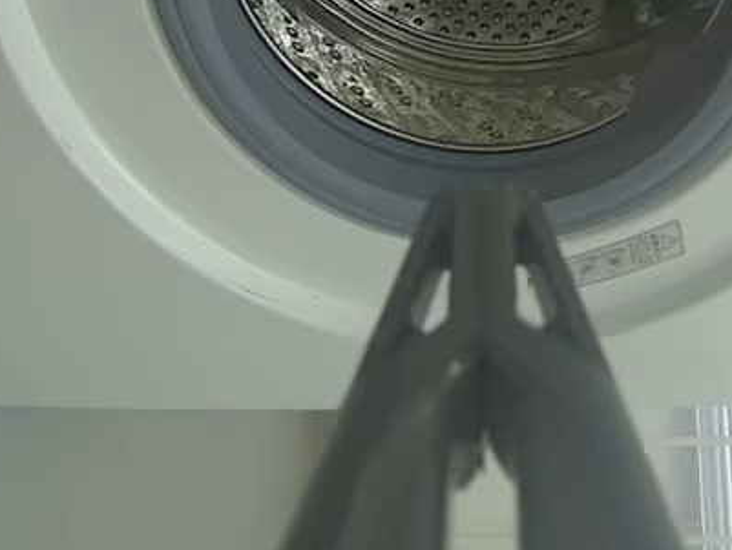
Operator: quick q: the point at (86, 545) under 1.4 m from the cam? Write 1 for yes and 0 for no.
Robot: 1
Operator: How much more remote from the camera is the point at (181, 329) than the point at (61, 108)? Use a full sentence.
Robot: Measured from the camera, the point at (181, 329) sits behind the point at (61, 108) by 0.094 m.
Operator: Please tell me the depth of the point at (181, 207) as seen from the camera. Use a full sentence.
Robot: The point at (181, 207) lies at roughly 0.577 m from the camera.
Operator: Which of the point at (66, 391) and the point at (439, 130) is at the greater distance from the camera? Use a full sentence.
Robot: As for the point at (66, 391) and the point at (439, 130), the farther away is the point at (66, 391).
